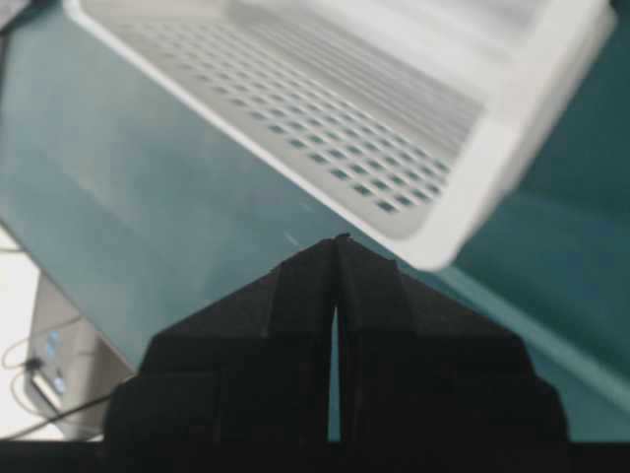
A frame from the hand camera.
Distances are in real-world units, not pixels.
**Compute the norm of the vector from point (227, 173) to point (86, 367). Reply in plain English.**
The 3D distance between point (227, 173) and point (86, 367) comes to 126.5cm.

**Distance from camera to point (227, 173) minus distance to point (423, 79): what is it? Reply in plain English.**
Measured from the camera, point (227, 173) sits behind point (423, 79) by 11.3cm.

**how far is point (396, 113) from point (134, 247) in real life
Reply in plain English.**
Point (134, 247) and point (396, 113) are 29.3cm apart.

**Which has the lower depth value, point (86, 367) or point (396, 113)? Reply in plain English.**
Of point (86, 367) and point (396, 113), the camera is closer to point (396, 113).

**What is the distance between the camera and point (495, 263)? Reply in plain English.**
Point (495, 263) appears at a camera distance of 37.1cm.

